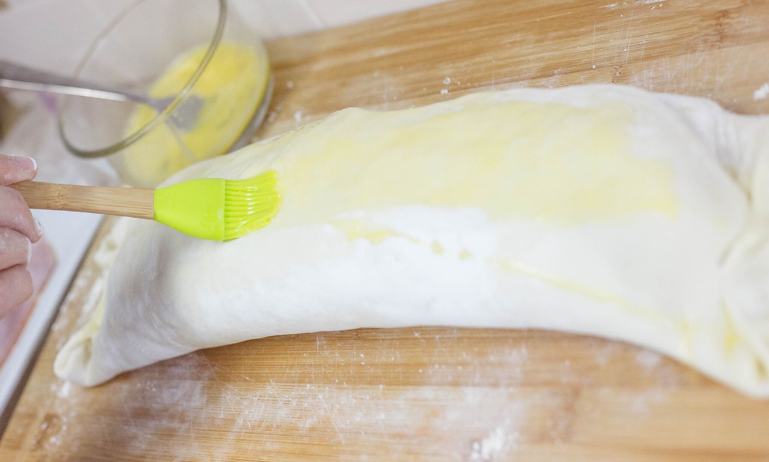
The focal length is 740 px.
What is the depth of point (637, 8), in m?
0.496
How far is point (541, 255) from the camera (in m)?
0.377
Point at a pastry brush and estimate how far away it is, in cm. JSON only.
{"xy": [172, 202], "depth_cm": 44.6}
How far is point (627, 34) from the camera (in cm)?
49.2
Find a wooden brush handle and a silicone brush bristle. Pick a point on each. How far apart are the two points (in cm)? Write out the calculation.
Wooden brush handle: pixel (89, 198), depth ≈ 44.3 cm
Silicone brush bristle: pixel (250, 204), depth ≈ 46.1 cm
Gap in the image plane ≈ 9.3 cm
Depth gap = 46.1 − 44.3 = 1.8 cm
Total distance = √(gap in the image plane² + depth gap²) = √(9.3² + 1.8²) = 9.5 cm
